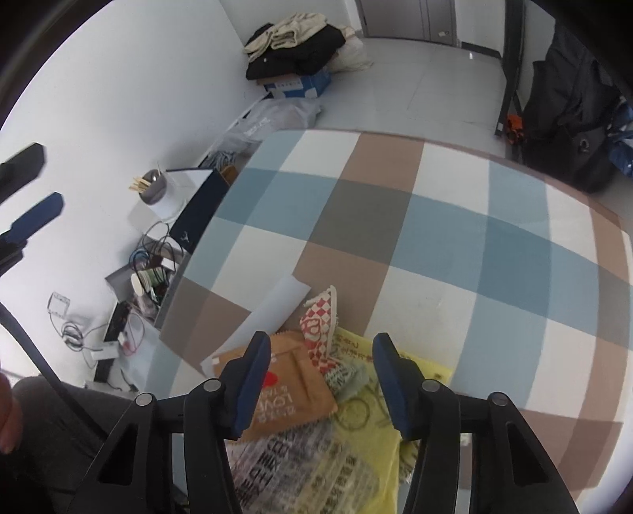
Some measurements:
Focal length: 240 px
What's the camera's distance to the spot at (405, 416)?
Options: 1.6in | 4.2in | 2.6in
2.6in

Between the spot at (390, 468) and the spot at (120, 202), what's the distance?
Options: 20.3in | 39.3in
39.3in

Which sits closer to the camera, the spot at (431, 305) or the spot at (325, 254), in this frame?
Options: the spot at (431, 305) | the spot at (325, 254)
the spot at (431, 305)

